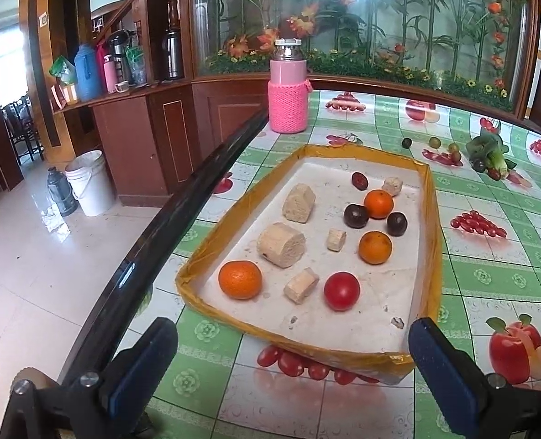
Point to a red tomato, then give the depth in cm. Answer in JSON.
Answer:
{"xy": [342, 290], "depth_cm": 20.4}

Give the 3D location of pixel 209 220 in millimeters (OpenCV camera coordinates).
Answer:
(-71, 1, 322)

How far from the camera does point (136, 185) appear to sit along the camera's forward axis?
158.2cm

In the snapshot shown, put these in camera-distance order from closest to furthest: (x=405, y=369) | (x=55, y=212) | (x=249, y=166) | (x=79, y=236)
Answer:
(x=405, y=369), (x=249, y=166), (x=79, y=236), (x=55, y=212)

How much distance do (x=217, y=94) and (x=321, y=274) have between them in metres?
1.329

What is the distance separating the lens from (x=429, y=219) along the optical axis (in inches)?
10.20

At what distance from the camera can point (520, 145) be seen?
50.3cm

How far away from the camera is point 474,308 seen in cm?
20.2

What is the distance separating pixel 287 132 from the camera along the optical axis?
1.730ft

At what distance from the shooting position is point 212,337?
0.668 ft

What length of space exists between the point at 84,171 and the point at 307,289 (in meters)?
1.763

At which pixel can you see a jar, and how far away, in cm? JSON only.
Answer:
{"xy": [288, 93], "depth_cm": 47.5}

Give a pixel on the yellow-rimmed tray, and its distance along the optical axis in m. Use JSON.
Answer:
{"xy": [432, 244], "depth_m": 0.220}

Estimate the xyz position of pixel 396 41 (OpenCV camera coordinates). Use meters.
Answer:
(0.594, -0.893, 1.072)

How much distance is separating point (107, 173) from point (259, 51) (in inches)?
46.90

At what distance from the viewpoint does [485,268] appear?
0.789 feet

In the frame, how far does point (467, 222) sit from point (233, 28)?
1.387 meters

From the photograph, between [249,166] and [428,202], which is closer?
[428,202]

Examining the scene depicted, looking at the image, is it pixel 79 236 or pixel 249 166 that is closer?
pixel 249 166

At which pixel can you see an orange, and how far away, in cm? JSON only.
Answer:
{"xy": [239, 279], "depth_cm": 21.2}

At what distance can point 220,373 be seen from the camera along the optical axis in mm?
179
